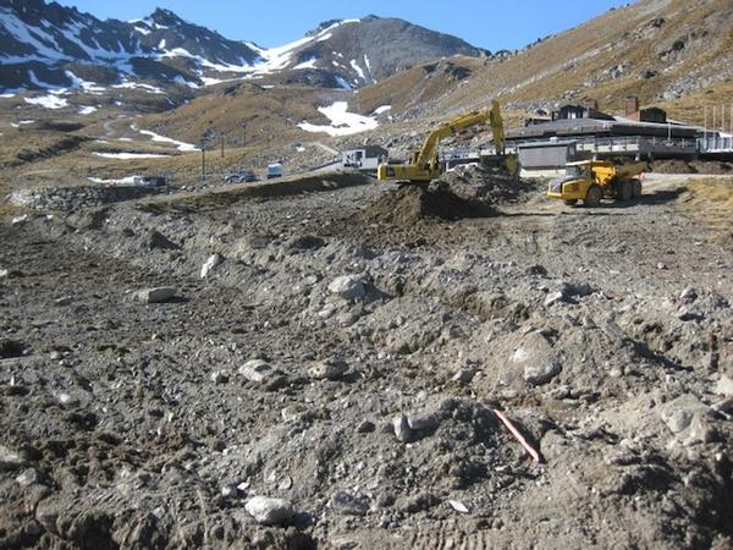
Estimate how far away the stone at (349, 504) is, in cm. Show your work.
Edge pixels: (331, 497), (366, 513)
Actual size ≈ 33.9 cm
Size in pixels = √((366 - 331)² + (513 - 497)²) = 38 px
Focal length ≈ 780 px
Distance = focal length · actual size / size in pixels = 780 · 33.9 / 38 = 695.8 cm
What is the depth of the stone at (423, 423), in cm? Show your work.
Edge pixels: (407, 422), (439, 422)
Actual size ≈ 31.0 cm
Size in pixels = 439 - 407 = 32 px
Distance = focal length · actual size / size in pixels = 780 · 31.0 / 32 = 755.6 cm
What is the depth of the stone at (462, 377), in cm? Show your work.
Edge pixels: (450, 379), (477, 372)
Actual size ≈ 35.7 cm
Size in pixels = √((477 - 450)² + (379 - 372)²) = 28 px
Distance = focal length · actual size / size in pixels = 780 · 35.7 / 28 = 994.5 cm
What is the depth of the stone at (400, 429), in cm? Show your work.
Edge pixels: (399, 413), (404, 442)
Actual size ≈ 28.4 cm
Size in pixels = √((404 - 399)² + (442 - 413)²) = 29 px
Distance = focal length · actual size / size in pixels = 780 · 28.4 / 29 = 763.9 cm
